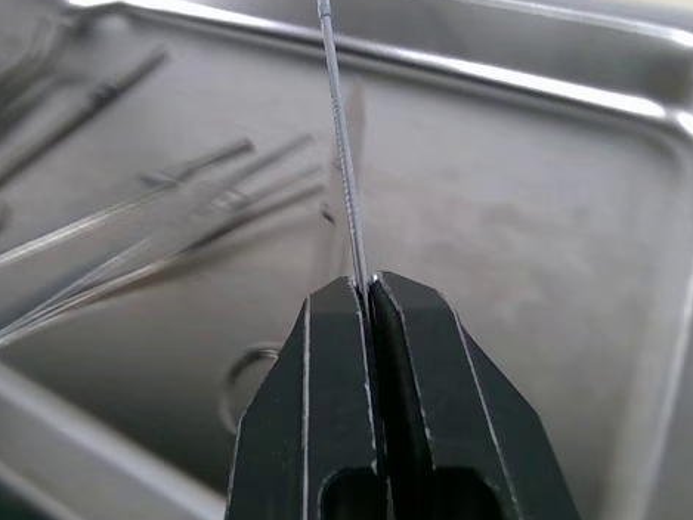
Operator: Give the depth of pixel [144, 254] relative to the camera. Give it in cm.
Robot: 18.2 centimetres
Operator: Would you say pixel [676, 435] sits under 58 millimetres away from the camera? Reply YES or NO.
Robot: NO
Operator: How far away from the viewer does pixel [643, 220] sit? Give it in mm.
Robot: 177 millimetres
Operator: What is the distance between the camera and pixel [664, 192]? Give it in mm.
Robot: 182 millimetres
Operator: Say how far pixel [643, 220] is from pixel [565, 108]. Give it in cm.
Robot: 4.7 centimetres
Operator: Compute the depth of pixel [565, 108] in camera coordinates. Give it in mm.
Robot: 199 millimetres
